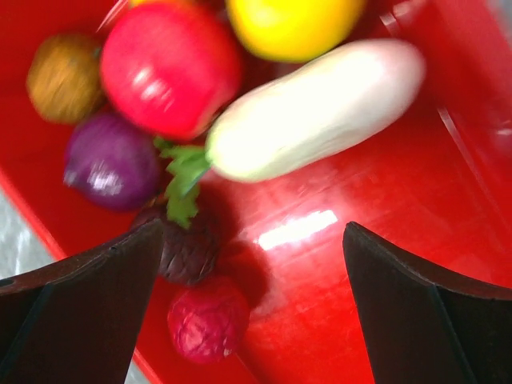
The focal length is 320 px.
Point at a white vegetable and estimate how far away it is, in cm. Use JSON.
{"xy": [321, 110], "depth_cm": 16.4}
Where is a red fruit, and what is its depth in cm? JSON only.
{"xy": [171, 66], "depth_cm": 16.2}
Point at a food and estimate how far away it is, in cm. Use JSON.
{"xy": [62, 79], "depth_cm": 21.7}
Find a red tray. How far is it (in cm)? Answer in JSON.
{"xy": [427, 183], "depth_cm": 20.8}
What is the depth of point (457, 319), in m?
0.06
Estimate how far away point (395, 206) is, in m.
0.22
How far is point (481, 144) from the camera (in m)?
0.18
